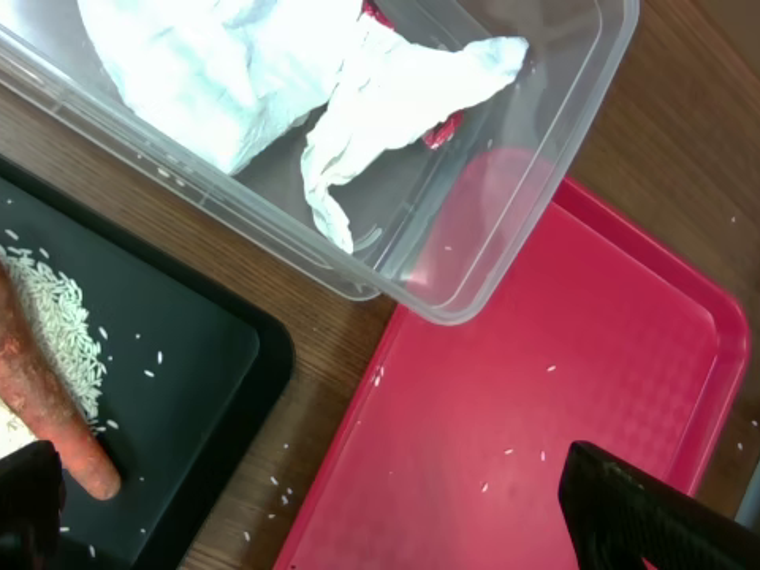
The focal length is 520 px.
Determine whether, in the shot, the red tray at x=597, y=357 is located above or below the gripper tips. The red tray at x=597, y=357 appears above the gripper tips in the shot.
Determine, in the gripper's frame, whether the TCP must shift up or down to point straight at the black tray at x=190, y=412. Move the gripper down.
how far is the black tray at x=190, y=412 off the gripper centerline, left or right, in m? I'd say 0.070 metres left.
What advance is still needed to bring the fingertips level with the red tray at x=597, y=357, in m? 0.242 metres or so.
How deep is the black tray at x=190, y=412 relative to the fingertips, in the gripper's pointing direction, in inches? 6.2 inches more.
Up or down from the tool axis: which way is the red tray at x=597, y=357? The gripper should go down.
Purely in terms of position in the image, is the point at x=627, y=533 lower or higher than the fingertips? The point at x=627, y=533 is lower in the image.
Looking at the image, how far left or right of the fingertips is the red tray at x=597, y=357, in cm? About 20.6 centimetres right.
